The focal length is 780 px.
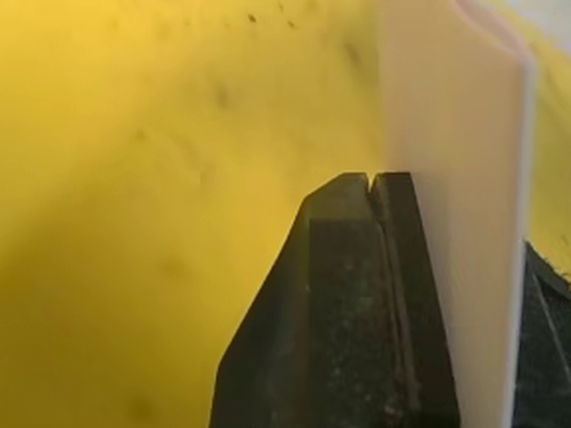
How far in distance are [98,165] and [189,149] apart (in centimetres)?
2.6

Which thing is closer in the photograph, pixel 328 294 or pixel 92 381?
pixel 328 294

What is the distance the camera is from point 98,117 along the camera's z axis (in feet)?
0.598

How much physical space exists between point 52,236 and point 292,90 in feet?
0.315

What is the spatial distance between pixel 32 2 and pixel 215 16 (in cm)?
5.5

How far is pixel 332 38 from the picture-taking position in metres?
0.258

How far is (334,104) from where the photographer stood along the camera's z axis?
0.779 ft

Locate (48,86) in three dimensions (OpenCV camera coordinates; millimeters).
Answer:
(-54, -29, 180)

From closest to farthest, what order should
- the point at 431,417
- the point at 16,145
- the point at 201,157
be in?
the point at 431,417
the point at 16,145
the point at 201,157

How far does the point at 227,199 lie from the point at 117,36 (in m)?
0.053

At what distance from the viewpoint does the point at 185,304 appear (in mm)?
166

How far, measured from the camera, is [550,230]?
26.0cm

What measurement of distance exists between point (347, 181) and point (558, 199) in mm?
206

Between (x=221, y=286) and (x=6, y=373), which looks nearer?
(x=6, y=373)

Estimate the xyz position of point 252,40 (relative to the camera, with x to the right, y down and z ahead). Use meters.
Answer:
(-0.010, -0.052, 0.233)

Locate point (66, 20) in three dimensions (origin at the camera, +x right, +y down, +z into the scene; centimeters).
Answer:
(-5.5, -4.9, 19.7)

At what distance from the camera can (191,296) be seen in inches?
6.60

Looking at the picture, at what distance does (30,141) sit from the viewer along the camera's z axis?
0.551 ft

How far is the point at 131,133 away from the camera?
0.185 meters

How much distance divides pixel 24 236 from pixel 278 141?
0.080m

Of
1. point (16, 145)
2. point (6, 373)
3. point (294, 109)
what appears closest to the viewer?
point (6, 373)

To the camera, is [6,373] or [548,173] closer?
[6,373]

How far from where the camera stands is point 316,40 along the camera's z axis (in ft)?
0.826
